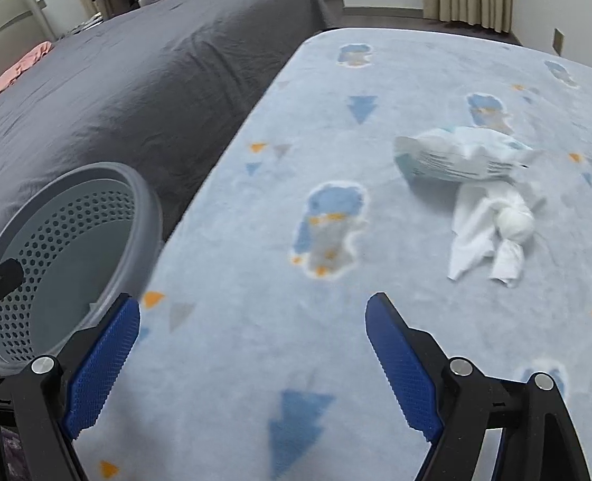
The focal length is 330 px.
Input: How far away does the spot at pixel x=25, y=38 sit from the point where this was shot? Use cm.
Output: 132.2 centimetres
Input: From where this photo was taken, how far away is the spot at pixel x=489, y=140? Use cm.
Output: 18.9 centimetres
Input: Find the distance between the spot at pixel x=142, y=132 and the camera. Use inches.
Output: 19.6 inches
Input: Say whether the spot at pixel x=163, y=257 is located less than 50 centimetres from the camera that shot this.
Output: yes
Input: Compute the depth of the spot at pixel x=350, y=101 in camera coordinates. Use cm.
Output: 33.3 centimetres
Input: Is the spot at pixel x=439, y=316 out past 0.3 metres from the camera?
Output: no
